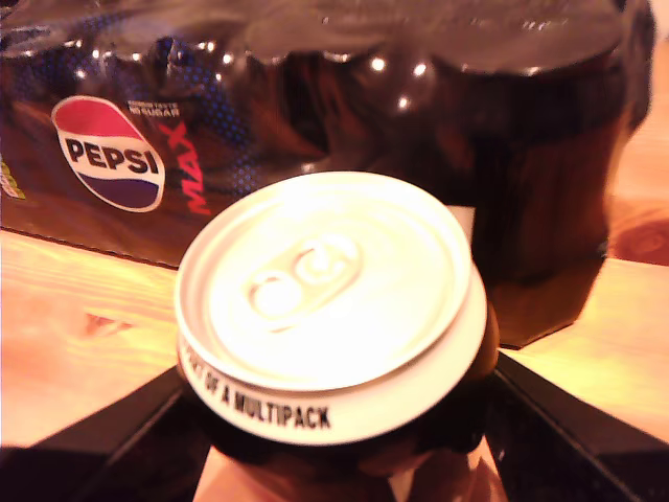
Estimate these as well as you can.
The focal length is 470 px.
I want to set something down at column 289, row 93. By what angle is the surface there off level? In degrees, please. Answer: 76°
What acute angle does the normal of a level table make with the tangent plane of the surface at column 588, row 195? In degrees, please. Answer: 3°
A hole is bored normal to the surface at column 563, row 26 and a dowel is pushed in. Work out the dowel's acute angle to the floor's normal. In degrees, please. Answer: 2°
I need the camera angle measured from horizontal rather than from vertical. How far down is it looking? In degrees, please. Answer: 45°
